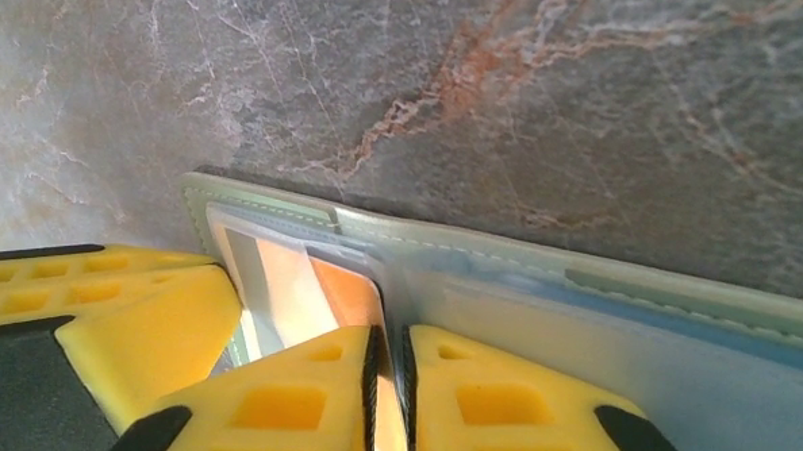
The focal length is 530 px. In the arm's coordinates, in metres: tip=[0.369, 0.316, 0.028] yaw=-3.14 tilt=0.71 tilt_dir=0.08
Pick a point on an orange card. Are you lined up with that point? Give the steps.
Orange card: at (346, 296)
Going straight down, the gripper lands at: (392, 346)
Error right in the picture ≈ -0.011 m
Error up in the picture ≈ 0.005 m
Picture right, in the arm's axes = (cos(yaw), sin(yaw)) = (cos(-3.14), sin(-3.14)) = (-1.000, -0.002)
Picture up, in the arm's axes = (-sin(yaw), cos(yaw)) = (0.002, -1.000)
Move = error right · picture right + error up · picture up = -0.011 · (-1.000, -0.002) + 0.005 · (0.002, -1.000) = (0.011, -0.005) m
Goal = tip + move = (0.369, 0.316) + (0.011, -0.005) = (0.380, 0.311) m
Distance to move = √(0.011² + (-0.005)²) = 0.012 m
Lined up (within 0.02 m)? 0.012 < 0.02, so yes
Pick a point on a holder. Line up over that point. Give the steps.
Holder: at (519, 259)
Going straight down, the gripper lands at: (392, 346)
Error right in the picture ≈ 0.018 m
Error up in the picture ≈ 0.025 m
Picture right, in the arm's axes = (cos(yaw), sin(yaw)) = (cos(-3.14), sin(-3.14)) = (-1.000, -0.002)
Picture up, in the arm's axes = (-sin(yaw), cos(yaw)) = (0.002, -1.000)
Move = error right · picture right + error up · picture up = 0.018 · (-1.000, -0.002) + 0.025 · (0.002, -1.000) = (-0.018, -0.025) m
Goal = tip + move = (0.369, 0.316) + (-0.018, -0.025) = (0.351, 0.291) m
Distance to move = √((-0.018)² + (-0.025)²) = 0.031 m
Lined up before the move (within 0.02 m)? 0.031 ≥ 0.02, so no
